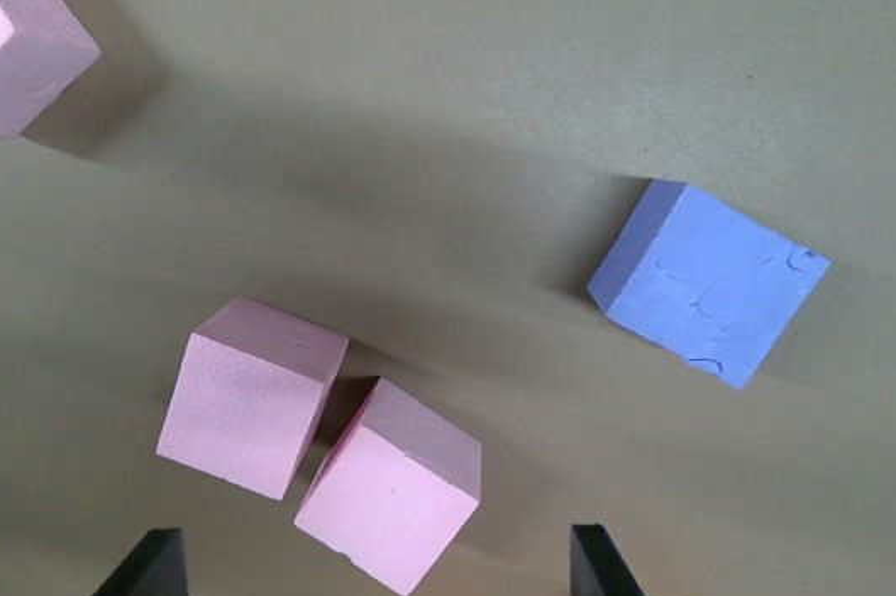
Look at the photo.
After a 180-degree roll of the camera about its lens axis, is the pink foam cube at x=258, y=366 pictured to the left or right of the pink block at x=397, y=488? Right
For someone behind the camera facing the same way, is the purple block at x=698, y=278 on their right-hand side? Yes
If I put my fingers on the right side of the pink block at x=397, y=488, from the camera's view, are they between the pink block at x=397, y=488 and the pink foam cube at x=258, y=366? No
